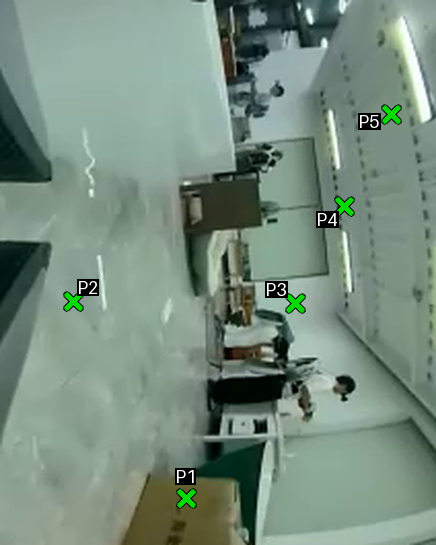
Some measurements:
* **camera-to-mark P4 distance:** 5.4 m
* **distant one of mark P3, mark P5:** mark P3
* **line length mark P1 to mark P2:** 1.1 m
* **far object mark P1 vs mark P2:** mark P1
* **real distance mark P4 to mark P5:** 2.0 m
